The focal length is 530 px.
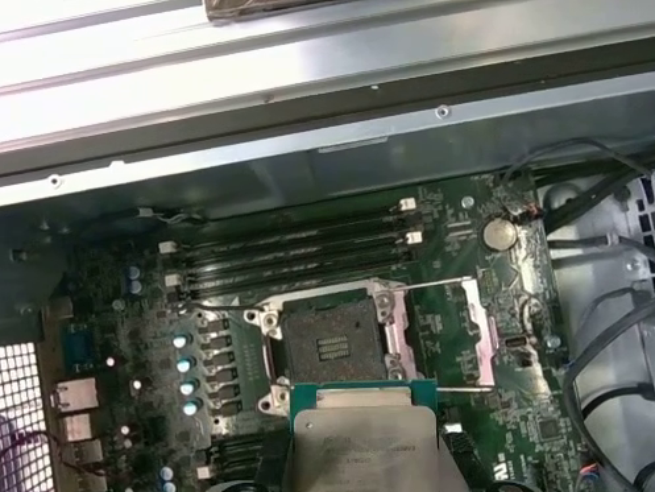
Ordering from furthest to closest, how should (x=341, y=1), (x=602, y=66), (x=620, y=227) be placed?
(x=341, y=1)
(x=620, y=227)
(x=602, y=66)

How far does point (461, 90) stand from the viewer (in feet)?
0.595

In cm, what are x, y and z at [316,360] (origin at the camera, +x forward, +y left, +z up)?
(31.9, 0.6, -7.0)

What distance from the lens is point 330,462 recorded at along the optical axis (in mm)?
153

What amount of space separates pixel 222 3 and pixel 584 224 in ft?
0.941

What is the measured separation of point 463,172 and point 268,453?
0.758 ft

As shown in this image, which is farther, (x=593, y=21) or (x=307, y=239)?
(x=593, y=21)

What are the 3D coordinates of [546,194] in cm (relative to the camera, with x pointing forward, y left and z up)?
(34.4, -14.5, 3.4)

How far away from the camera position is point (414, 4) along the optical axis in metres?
0.365

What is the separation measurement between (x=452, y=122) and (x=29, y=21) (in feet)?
1.112

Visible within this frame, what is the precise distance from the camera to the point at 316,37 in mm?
366

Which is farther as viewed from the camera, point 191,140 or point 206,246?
point 206,246

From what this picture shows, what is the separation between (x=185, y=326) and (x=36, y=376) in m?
0.085

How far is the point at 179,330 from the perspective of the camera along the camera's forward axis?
1.072ft

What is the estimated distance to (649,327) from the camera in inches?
9.57

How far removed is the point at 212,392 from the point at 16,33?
288mm

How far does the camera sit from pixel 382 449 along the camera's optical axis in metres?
0.153

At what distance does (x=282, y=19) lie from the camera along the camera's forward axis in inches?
14.47

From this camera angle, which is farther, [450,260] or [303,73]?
[303,73]

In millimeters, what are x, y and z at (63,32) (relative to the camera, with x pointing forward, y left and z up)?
(372, 187, 151)

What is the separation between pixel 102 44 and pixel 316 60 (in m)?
0.152

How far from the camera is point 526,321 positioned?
320 mm

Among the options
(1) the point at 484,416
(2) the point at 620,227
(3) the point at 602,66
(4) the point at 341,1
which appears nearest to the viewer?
(3) the point at 602,66
